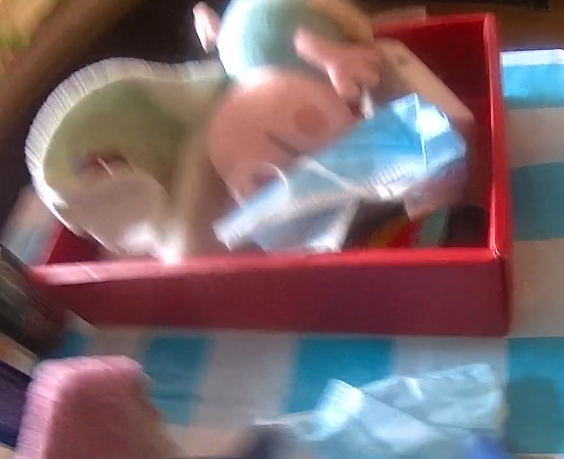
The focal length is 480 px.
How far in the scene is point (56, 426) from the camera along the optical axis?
0.452 ft

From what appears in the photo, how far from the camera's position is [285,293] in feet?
0.701

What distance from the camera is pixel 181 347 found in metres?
0.280

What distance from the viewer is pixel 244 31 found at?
0.818 ft

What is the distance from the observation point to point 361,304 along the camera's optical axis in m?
0.207

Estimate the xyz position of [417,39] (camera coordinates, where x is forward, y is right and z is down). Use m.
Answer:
(0.280, 0.079, -0.123)

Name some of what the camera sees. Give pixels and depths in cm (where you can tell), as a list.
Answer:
- red box (305, 297): 21.2 cm
- mask (408, 445)

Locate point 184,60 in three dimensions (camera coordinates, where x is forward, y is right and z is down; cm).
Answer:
(82.0, -18.3, -30.7)

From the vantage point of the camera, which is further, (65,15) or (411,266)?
(65,15)

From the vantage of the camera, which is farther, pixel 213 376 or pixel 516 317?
pixel 213 376

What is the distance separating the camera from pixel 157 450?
15.6cm

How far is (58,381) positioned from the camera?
0.491ft

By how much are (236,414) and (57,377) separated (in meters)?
0.112

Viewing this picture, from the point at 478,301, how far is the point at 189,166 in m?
0.169

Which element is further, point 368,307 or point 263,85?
point 263,85

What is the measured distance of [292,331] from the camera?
25.0 cm

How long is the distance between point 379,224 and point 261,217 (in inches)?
1.93

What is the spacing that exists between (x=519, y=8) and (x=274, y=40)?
33.02 inches
